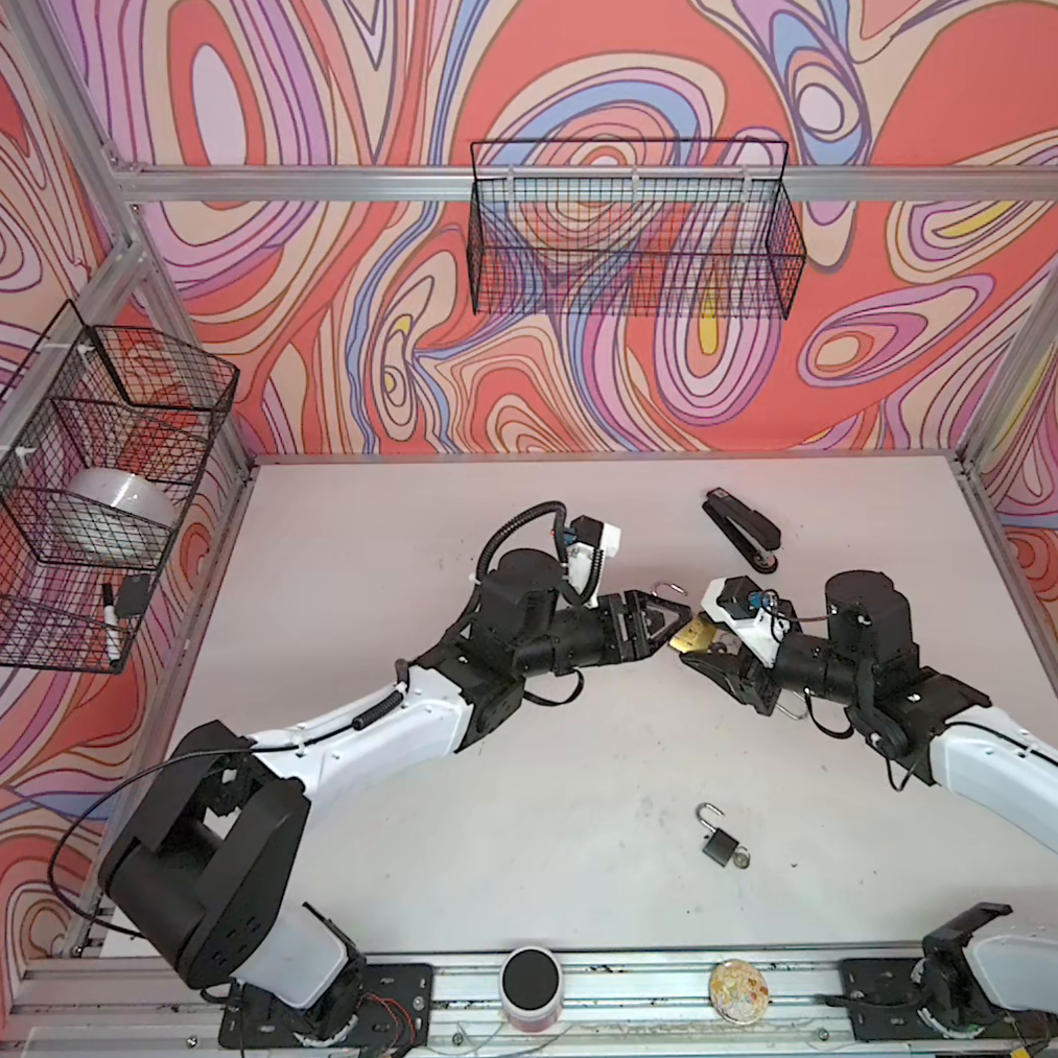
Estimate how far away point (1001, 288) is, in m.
1.076
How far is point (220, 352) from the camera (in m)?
1.110
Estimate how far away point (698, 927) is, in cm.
79.9
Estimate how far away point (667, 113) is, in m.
0.901
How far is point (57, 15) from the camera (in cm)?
79.2
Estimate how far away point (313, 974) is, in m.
0.615
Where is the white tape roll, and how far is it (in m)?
(122, 515), 0.707 m
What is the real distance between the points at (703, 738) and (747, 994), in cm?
27.2
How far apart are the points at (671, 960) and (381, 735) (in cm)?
45.0
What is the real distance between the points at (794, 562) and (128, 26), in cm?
102.5
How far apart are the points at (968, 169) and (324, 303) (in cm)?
85.6
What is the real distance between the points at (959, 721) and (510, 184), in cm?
73.9
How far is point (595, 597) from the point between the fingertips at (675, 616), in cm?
11.0
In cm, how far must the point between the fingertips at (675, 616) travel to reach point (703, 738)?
22.1
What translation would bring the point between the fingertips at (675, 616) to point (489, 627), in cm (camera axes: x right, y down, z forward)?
-17.8, -0.6, -13.7
